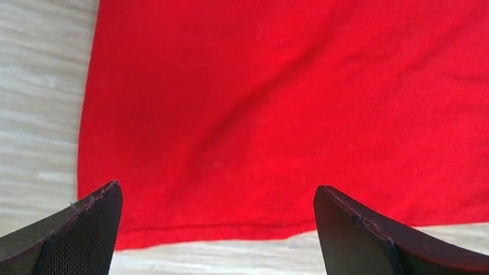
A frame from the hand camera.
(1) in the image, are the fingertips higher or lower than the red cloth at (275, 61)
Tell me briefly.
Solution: The fingertips are lower in the image.
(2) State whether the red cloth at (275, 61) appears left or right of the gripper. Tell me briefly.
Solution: Right, I think.
